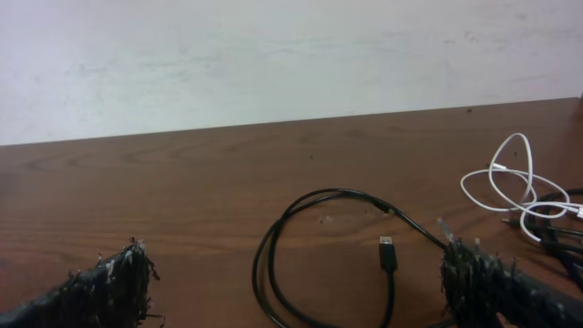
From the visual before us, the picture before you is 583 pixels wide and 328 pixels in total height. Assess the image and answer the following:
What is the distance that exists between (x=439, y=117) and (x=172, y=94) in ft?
1.713

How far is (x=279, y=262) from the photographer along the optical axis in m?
0.306

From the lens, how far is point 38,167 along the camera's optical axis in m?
0.539

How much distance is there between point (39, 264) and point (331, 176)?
1.211 ft

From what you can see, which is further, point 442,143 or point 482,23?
point 482,23

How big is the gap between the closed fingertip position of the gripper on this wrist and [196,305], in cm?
21.9

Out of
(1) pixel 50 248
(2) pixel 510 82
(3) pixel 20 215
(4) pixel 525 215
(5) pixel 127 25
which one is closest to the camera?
(4) pixel 525 215

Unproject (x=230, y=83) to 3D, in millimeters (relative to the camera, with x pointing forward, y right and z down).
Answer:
(572, -112, -154)

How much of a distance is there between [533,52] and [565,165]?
0.888ft

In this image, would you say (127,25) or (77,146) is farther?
(77,146)

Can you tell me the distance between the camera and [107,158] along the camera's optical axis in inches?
21.40

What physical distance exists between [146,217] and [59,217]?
0.127 metres

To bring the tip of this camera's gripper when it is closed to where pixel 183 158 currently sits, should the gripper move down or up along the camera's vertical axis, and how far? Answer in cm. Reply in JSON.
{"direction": "up", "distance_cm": 4.3}

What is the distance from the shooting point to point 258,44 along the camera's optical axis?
53.8cm

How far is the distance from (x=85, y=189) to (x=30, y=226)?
84 millimetres

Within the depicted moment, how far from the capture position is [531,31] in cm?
53.2

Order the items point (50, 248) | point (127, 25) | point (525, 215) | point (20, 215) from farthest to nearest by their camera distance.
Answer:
1. point (127, 25)
2. point (20, 215)
3. point (50, 248)
4. point (525, 215)

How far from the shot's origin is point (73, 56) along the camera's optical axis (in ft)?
1.791

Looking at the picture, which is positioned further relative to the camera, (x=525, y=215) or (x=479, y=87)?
(x=479, y=87)

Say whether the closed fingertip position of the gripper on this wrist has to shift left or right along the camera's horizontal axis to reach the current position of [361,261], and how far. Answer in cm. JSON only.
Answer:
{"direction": "right", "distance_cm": 7.3}

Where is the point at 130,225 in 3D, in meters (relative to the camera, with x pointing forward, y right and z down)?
(0.375, -0.202, 0.080)

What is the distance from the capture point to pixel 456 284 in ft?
0.261

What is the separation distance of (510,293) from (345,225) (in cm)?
28.1

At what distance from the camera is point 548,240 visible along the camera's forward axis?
282mm

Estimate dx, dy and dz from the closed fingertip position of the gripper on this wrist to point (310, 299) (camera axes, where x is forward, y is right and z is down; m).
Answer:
(0.172, 0.019, 0.089)

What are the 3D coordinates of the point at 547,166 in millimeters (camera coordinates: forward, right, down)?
(403, 355, 5)

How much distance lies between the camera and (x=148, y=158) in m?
0.529
